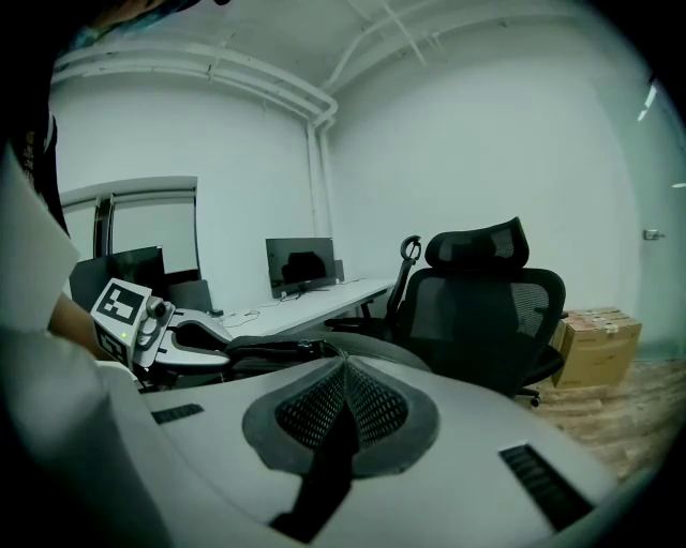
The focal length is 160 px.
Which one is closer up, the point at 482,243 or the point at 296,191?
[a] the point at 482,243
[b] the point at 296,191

a

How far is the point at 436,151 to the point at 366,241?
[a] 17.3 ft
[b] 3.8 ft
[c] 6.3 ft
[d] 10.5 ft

b

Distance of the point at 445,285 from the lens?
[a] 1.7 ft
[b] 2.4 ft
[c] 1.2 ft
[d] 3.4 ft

a

